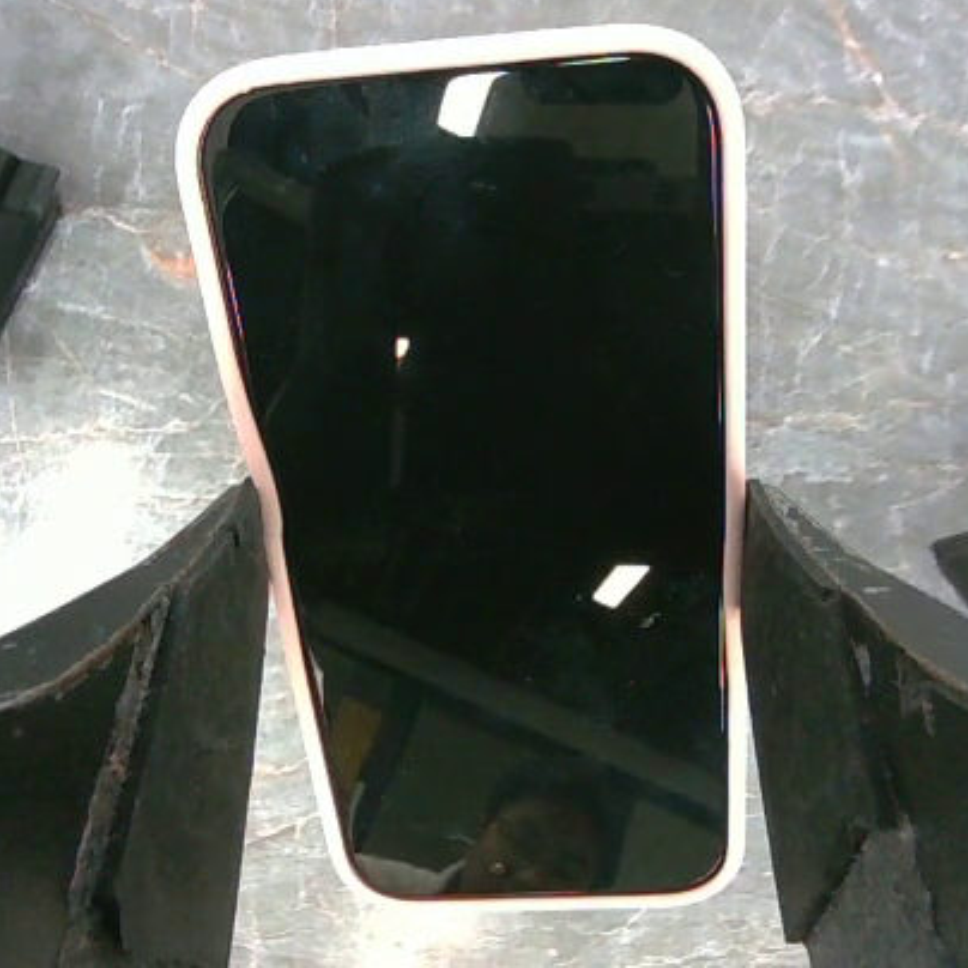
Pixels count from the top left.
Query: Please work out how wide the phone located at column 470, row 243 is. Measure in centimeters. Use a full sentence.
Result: In reality, the phone located at column 470, row 243 is 7.3 cm wide.
